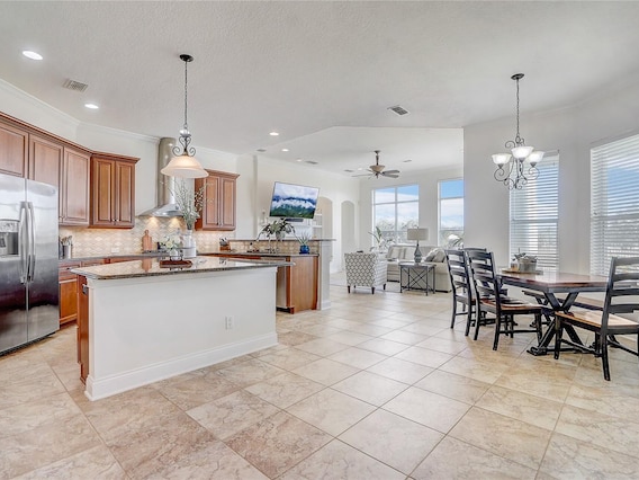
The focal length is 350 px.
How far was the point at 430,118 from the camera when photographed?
5.30 m

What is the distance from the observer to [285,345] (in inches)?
150

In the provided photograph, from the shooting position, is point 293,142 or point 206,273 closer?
point 206,273

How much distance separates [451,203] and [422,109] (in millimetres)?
5969

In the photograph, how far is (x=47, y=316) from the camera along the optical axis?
400 cm

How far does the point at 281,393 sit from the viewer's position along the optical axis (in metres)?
2.65

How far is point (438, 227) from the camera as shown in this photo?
34.3ft

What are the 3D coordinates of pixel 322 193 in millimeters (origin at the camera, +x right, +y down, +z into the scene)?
(87, -1430, 10820)

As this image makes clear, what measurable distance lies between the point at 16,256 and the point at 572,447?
15.9 feet

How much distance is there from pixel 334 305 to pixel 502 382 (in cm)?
342

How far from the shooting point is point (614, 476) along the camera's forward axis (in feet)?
5.67

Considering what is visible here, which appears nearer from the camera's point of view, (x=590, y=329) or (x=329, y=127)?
(x=590, y=329)

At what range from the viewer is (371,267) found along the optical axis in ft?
23.8

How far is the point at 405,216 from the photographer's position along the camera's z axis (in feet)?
37.3

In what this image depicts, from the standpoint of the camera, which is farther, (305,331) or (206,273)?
(305,331)

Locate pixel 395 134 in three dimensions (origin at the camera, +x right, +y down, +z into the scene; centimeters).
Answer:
(148, -205, 686)

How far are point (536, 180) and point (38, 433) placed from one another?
20.1 ft

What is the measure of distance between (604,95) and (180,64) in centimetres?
504

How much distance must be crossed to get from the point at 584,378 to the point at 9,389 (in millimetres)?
4627

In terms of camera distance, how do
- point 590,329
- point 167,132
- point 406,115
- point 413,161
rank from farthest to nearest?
point 413,161
point 167,132
point 406,115
point 590,329

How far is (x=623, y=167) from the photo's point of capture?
4160mm

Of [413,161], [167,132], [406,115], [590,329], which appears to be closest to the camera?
[590,329]

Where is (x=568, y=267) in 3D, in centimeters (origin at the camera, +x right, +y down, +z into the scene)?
(345, 38, 486)
